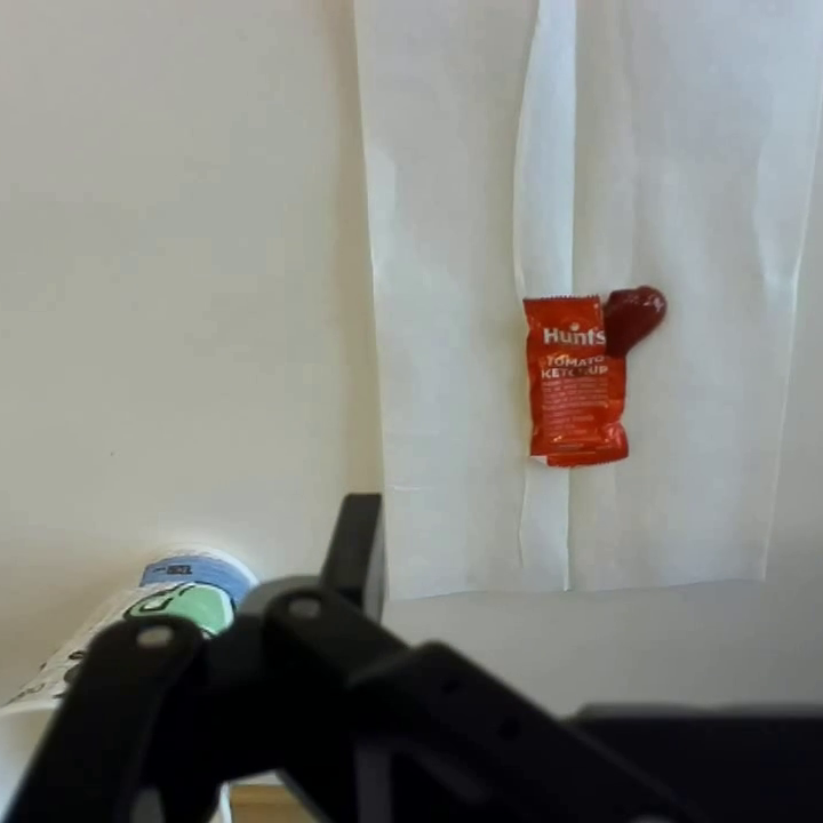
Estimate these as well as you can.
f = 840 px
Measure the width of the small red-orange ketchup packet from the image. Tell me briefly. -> 3.6 cm or so.
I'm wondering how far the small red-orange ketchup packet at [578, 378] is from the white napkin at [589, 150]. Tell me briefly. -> They're about 8.3 cm apart.
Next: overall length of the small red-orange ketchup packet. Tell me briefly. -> Looks like 6.7 cm.
